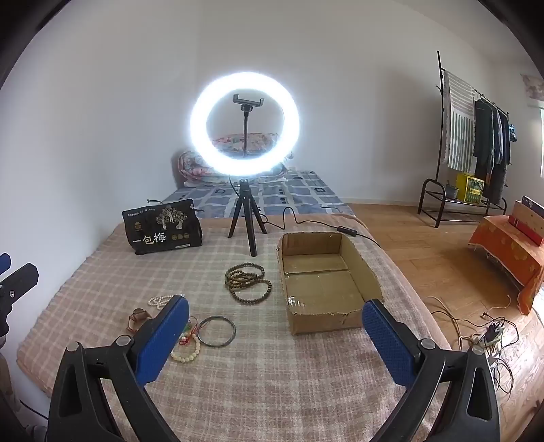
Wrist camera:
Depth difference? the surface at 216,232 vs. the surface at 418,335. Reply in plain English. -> The distance from the camera to the surface at 216,232 exceeds that to the surface at 418,335 by 38.7 cm.
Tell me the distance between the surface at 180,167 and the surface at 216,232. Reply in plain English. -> The 3D distance between the surface at 180,167 and the surface at 216,232 comes to 80.0 cm.
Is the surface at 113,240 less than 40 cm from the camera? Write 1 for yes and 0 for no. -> 0
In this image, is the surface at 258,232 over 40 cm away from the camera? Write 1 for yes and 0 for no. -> 1
